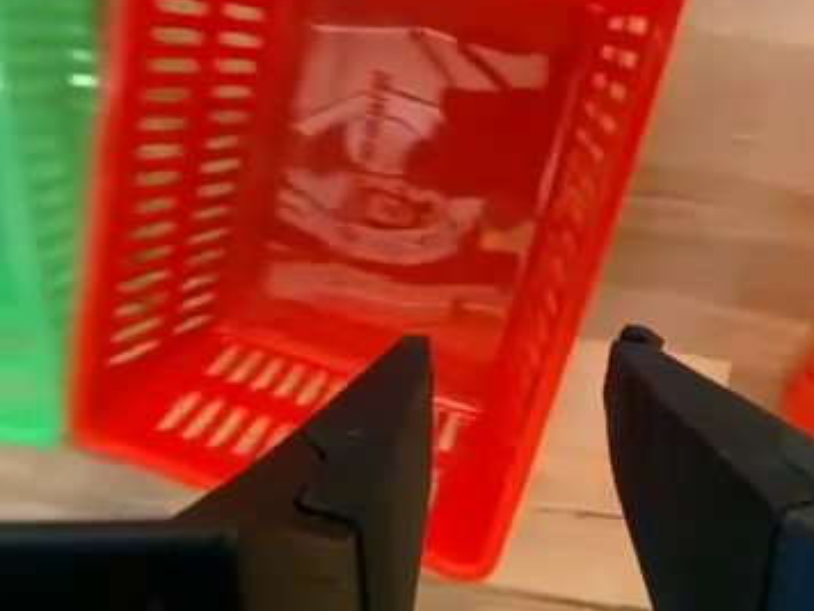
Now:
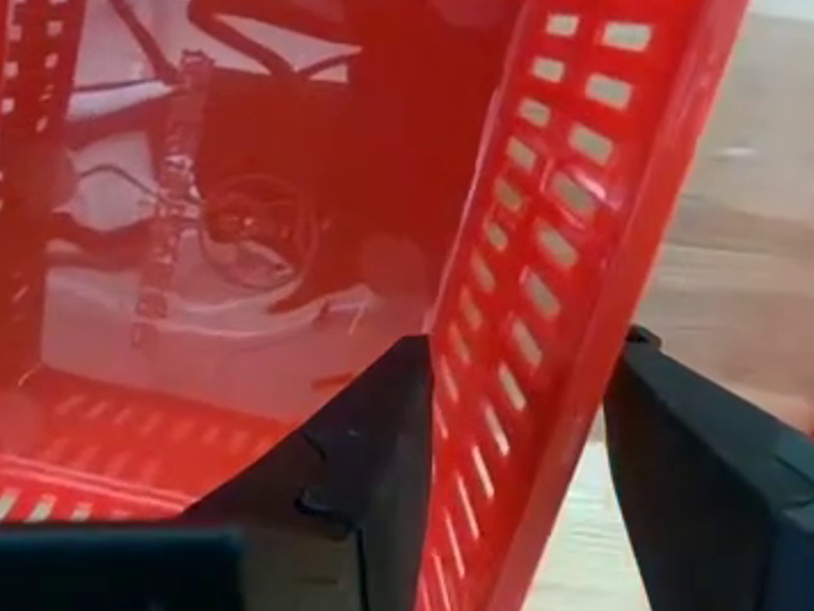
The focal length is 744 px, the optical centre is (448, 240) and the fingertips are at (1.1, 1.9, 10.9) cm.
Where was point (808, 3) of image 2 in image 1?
[808, 34]
